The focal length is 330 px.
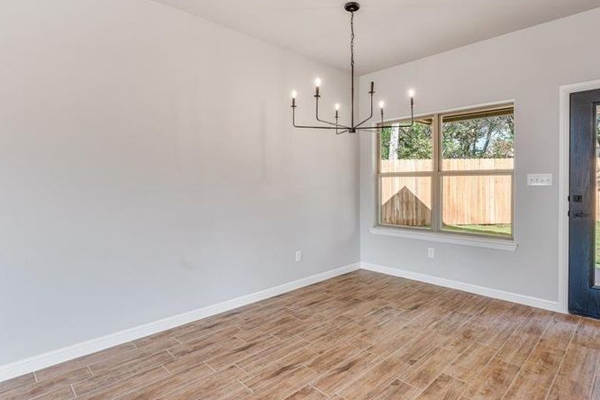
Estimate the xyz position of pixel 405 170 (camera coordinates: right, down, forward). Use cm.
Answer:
(152, -42, 454)

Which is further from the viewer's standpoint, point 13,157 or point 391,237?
point 391,237

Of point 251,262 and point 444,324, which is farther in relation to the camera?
point 251,262

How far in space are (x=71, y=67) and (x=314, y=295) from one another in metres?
3.10

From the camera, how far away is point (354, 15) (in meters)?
3.07

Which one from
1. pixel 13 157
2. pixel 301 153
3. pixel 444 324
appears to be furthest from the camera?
pixel 301 153

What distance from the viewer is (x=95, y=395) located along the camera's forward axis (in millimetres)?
2324

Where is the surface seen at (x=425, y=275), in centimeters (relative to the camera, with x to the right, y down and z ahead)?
(166, 98, 420)

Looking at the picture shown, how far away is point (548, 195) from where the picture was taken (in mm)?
3099

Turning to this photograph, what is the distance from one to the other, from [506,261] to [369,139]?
2437 mm

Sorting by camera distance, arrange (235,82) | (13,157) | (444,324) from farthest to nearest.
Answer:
(235,82), (444,324), (13,157)

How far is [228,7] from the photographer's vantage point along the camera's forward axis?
3.10m

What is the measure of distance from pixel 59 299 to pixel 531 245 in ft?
13.9

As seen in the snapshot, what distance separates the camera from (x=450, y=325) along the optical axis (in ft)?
9.72

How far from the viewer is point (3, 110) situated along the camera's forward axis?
2497 millimetres

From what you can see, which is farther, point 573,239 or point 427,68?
point 427,68

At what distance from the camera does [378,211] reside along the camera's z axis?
4873 mm

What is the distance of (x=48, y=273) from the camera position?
2.69 meters

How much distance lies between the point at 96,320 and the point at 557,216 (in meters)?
4.24

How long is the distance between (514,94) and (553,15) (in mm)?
777

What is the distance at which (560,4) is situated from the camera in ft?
8.77

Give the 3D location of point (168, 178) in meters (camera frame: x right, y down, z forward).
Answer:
(-1.17, -0.20, 3.19)

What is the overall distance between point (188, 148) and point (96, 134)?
0.72 meters
